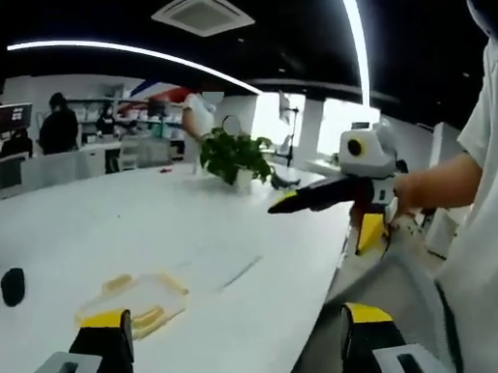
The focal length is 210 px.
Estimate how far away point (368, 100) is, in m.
3.85
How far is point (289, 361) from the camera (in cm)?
23.1
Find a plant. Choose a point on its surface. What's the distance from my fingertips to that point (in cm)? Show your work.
Where the fingertips would meet: pixel (232, 294), depth ≈ 12.4 cm
Plant: pixel (227, 154), depth ≈ 85.4 cm
Ahead = object depth − fingertip depth = 85.4 − 12.4 = 73.0 cm
Right of the fingertips ≈ -3.4 cm
Down from the fingertips ≈ -31.2 cm
Straight-line distance = √(ahead² + right² + down²) = √(73.0² + (-3.4)² + (-31.2)²) = 79.5 cm
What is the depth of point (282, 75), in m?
4.24
